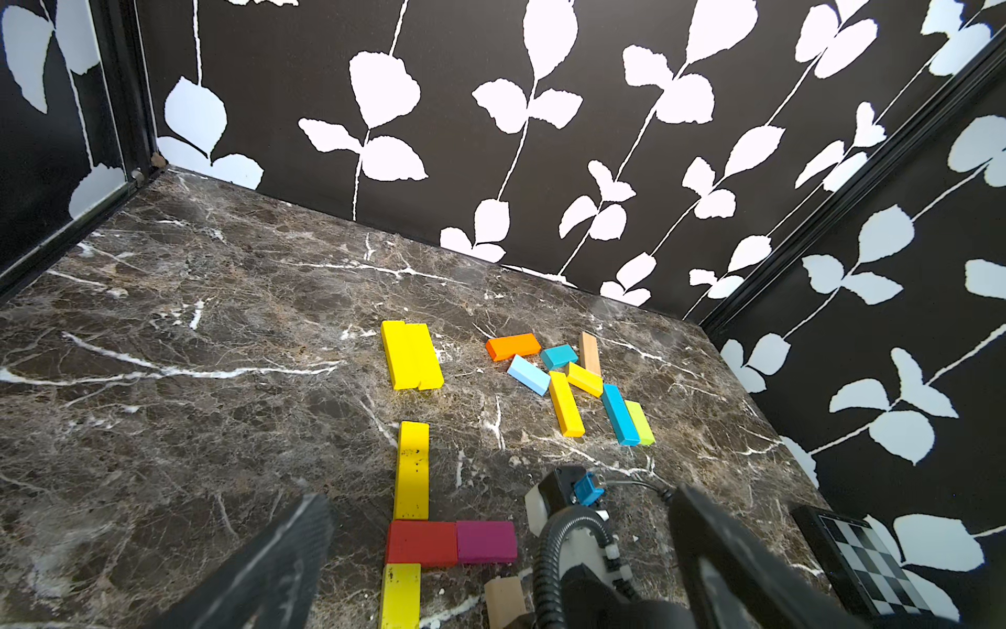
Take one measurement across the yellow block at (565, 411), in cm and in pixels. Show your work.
Physical size ≈ 9.3 cm
Edges: (553, 371), (574, 436)
Size in pixels = √((574 − 553)² + (436 − 371)²) = 68 px
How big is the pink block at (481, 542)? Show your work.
Physical size ≈ 5.7 cm
Edges: (457, 542), (516, 542)
Size in pixels = 516 − 457 = 59 px
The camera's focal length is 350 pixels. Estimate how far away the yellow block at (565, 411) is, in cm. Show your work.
Depth = focal length × physical size / size in pixels = 350 × 9.3 / 68 = 47.9 cm
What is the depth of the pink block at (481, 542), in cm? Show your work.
Depth = focal length × physical size / size in pixels = 350 × 5.7 / 59 = 33.8 cm
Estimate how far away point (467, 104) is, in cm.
55.0
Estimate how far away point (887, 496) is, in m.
0.598
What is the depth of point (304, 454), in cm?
32.6
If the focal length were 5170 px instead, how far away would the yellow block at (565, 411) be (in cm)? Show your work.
Depth = focal length × physical size / size in pixels = 5170 × 9.3 / 68 = 707.1 cm
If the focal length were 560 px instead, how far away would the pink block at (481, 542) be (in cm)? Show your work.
Depth = focal length × physical size / size in pixels = 560 × 5.7 / 59 = 54.1 cm
